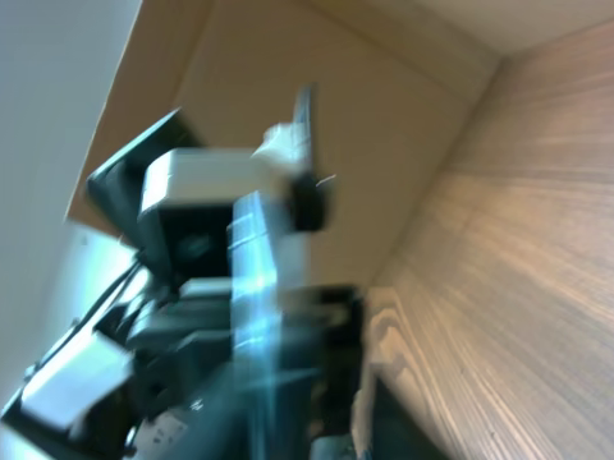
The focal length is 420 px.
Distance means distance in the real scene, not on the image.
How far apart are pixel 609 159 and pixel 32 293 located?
3112 millimetres

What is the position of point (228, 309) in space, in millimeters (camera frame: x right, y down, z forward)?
(-30, 31, 161)

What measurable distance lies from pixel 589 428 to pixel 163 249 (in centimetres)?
41.0

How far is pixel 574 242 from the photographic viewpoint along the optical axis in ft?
1.562

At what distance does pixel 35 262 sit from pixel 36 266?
2.7 centimetres

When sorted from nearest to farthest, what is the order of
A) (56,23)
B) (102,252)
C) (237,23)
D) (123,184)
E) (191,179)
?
1. (191,179)
2. (123,184)
3. (237,23)
4. (56,23)
5. (102,252)

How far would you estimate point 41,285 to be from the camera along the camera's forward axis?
2.672m

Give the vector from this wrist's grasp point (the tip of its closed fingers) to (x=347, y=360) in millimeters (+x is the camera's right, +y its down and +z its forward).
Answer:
(19, 25, 95)

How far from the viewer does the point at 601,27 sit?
61.5 centimetres

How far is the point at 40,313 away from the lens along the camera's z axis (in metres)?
2.716

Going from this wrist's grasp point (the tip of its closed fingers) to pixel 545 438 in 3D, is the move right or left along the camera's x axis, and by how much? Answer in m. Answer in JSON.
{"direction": "right", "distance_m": 0.231}

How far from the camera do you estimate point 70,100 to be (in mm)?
2375

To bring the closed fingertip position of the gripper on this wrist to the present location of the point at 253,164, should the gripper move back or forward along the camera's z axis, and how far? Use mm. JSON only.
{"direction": "forward", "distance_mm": 36}

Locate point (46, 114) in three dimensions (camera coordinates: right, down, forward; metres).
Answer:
(-1.517, -0.675, 2.396)

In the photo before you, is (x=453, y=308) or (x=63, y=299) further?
(x=63, y=299)

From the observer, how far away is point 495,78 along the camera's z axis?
882mm

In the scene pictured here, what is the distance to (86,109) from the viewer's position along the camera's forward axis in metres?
2.387

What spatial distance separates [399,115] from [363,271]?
0.369m

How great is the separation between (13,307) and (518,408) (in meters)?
3.145

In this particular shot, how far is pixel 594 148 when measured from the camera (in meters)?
0.516

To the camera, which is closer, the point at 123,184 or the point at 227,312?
the point at 227,312

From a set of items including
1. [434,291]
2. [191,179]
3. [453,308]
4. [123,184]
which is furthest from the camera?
[434,291]

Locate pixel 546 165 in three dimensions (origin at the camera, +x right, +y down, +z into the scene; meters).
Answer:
(0.343, -0.093, 0.591)

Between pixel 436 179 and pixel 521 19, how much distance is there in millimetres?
342

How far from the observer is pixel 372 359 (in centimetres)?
82.5

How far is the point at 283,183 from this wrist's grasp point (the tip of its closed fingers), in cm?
6.2
